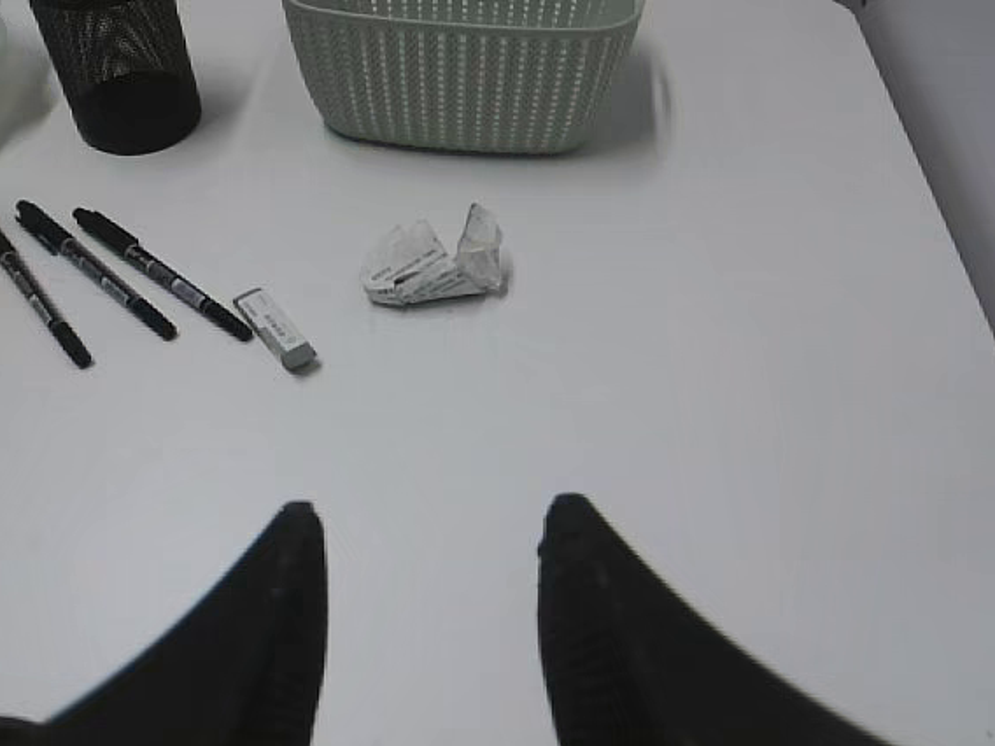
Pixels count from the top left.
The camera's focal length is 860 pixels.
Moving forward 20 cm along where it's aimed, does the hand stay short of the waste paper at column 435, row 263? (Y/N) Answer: Y.
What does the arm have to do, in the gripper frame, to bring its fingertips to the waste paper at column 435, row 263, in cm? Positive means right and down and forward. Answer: +0.4, +4.7, +31.8
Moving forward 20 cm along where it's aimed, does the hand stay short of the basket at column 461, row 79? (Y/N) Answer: Y.
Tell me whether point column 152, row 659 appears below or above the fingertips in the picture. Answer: Below.
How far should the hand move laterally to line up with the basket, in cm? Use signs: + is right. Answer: +2.0
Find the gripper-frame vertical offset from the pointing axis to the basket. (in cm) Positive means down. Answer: -3.3
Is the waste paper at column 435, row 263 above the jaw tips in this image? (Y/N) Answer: Y.
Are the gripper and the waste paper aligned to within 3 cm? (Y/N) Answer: N.
